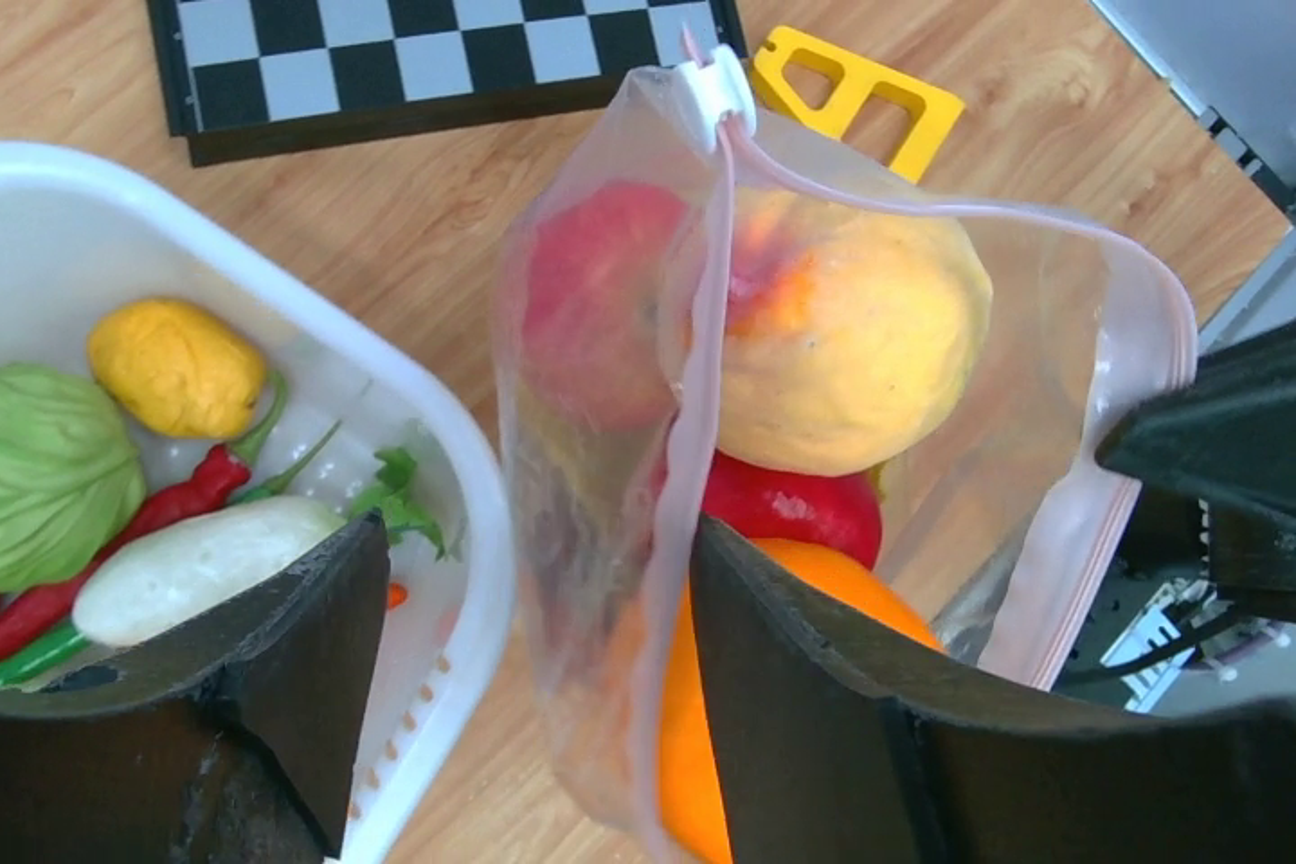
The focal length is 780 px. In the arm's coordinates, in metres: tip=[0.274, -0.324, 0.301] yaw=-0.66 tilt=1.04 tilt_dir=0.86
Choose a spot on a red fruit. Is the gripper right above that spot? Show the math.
Red fruit: pixel (783, 504)
Spot straight below the gripper: (505, 542)
Gap right in the picture ≈ 0.062 m
Gap up in the picture ≈ 0.008 m
Picture right, in the arm's axes = (cos(yaw), sin(yaw)) = (cos(-0.66), sin(-0.66)) = (0.790, -0.613)
Picture up, in the arm's axes = (-sin(yaw), cos(yaw)) = (0.613, 0.790)
Move = gap right × picture right + gap up × picture up = 0.062 × (0.790, -0.613) + 0.008 × (0.613, 0.790) = (0.054, -0.032) m
New position = tip + move = (0.274, -0.324) + (0.054, -0.032) = (0.328, -0.356) m
Distance to move = √(0.054² + (-0.032)²) = 0.063 m
Lined up (within 0.02 m)? 0.063 ≥ 0.02, so no
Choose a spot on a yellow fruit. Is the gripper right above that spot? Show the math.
Yellow fruit: pixel (175, 364)
Spot straight below the gripper: (505, 542)
Gap right in the picture ≈ -0.153 m
Gap up in the picture ≈ 0.083 m
Picture right, in the arm's axes = (cos(yaw), sin(yaw)) = (cos(-0.66), sin(-0.66)) = (0.790, -0.613)
Picture up, in the arm's axes = (-sin(yaw), cos(yaw)) = (0.613, 0.790)
Move = gap right × picture right + gap up × picture up = -0.153 × (0.790, -0.613) + 0.083 × (0.613, 0.790) = (-0.070, 0.159) m
New position = tip + move = (0.274, -0.324) + (-0.070, 0.159) = (0.204, -0.165) m
Distance to move = √((-0.070)² + 0.159²) = 0.174 m
Lined up (within 0.02 m)? 0.174 ≥ 0.02, so no
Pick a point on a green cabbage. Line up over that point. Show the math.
Green cabbage: pixel (20, 481)
Spot straight below the gripper: (505, 542)
Gap right in the picture ≈ -0.198 m
Gap up in the picture ≈ 0.024 m
Picture right, in the arm's axes = (cos(yaw), sin(yaw)) = (cos(-0.66), sin(-0.66)) = (0.790, -0.613)
Picture up, in the arm's axes = (-sin(yaw), cos(yaw)) = (0.613, 0.790)
Move = gap right × picture right + gap up × picture up = -0.198 × (0.790, -0.613) + 0.024 × (0.613, 0.790) = (-0.142, 0.140) m
New position = tip + move = (0.274, -0.324) + (-0.142, 0.140) = (0.132, -0.184) m
Distance to move = √((-0.142)² + 0.140²) = 0.199 m
Lined up before moving (within 0.02 m)? 0.199 ≥ 0.02, so no
